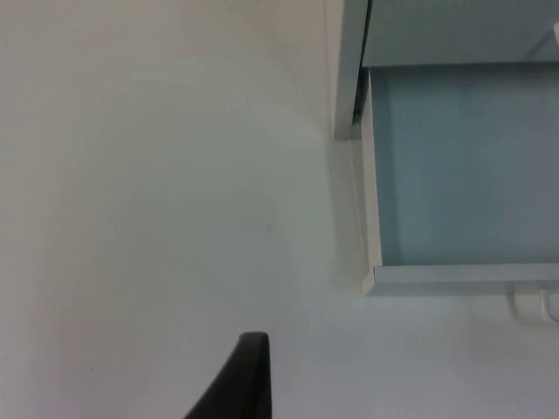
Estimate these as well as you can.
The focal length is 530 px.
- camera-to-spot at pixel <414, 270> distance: 14.0 inches
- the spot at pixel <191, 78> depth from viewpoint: 20.7 inches
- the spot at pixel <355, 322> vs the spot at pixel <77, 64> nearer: the spot at pixel <355, 322>
